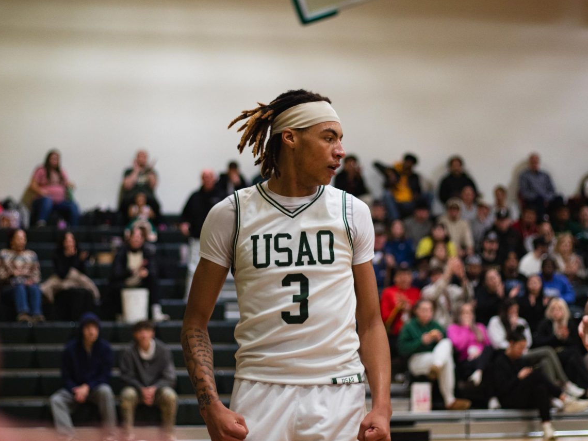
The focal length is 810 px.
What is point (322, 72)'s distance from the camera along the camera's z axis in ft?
54.9

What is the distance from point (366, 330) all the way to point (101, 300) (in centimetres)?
854

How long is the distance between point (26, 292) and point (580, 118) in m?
12.2

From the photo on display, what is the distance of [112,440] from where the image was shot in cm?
104

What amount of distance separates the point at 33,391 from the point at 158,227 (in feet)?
15.5

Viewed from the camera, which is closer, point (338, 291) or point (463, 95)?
point (338, 291)

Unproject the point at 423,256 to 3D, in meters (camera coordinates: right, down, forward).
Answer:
(2.01, 0.56, 12.59)

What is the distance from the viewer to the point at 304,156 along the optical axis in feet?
10.3

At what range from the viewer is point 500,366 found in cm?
998

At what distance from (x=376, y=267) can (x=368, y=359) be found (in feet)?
31.1

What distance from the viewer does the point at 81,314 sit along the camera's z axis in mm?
10817

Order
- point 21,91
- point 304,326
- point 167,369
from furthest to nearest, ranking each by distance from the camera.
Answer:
point 21,91
point 167,369
point 304,326

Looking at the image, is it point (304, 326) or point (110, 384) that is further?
point (110, 384)

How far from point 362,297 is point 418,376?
7.15 metres

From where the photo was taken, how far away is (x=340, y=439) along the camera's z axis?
9.47ft

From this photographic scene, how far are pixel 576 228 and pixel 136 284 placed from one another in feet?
27.4

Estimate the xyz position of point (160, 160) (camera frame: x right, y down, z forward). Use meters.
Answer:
(-2.65, -1.20, 16.03)

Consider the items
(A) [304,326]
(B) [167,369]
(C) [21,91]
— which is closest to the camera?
(A) [304,326]

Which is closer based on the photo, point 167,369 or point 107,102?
point 167,369

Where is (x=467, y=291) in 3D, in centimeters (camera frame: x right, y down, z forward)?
(238, 98, 1114)

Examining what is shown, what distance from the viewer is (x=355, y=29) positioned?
16882 millimetres

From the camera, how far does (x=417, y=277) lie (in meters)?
11.9

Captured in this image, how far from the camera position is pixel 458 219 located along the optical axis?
14752 mm
